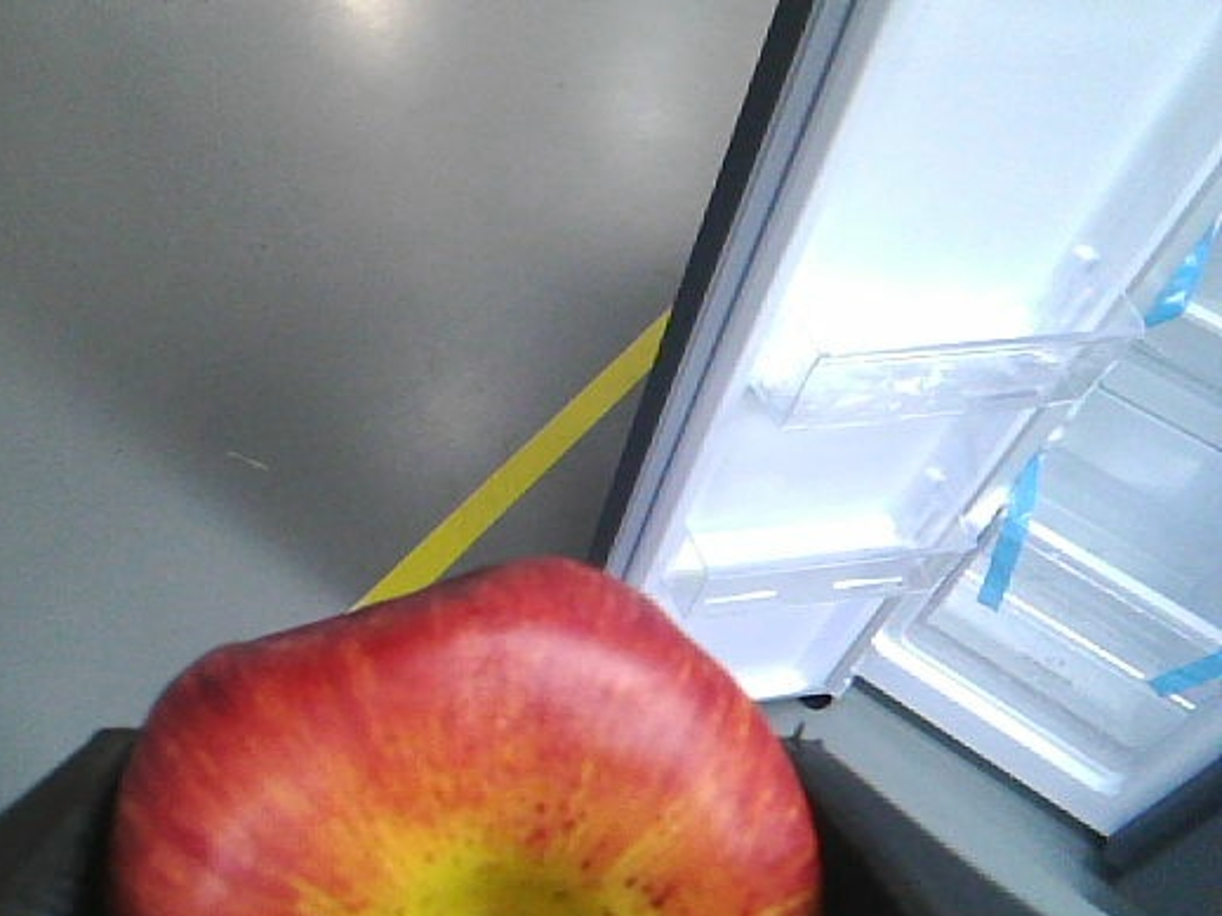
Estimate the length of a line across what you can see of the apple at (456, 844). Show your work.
Actual span ≈ 6.0 cm
Edge pixels: (114, 844), (815, 844)
Apparent span = 815 - 114 = 701 px
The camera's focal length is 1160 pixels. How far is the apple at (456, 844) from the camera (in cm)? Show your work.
Depth = focal length * actual span / apparent span = 1160 * 6.0 / 701 = 9.9 cm
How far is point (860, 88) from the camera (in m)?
0.686
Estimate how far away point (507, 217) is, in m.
2.066
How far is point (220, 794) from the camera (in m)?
0.097
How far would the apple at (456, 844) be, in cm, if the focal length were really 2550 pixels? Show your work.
Depth = focal length * actual span / apparent span = 2550 * 6.0 / 701 = 21.8 cm
